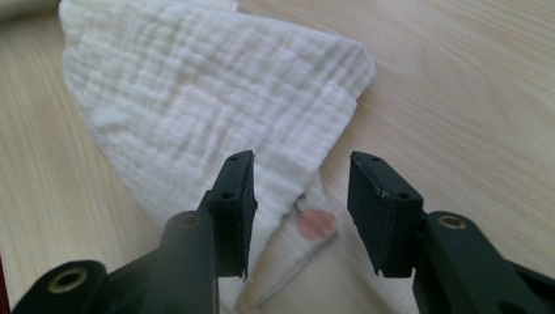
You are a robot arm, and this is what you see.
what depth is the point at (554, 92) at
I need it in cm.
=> Depth: 13.9 centimetres.
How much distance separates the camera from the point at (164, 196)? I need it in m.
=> 0.132 metres, roughly.
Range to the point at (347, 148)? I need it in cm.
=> The point at (347, 148) sits about 14.2 centimetres away.
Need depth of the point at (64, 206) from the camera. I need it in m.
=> 0.155 metres from the camera.
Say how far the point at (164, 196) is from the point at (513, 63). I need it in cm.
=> Estimated: 19.2 centimetres.
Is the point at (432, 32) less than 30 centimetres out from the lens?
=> yes
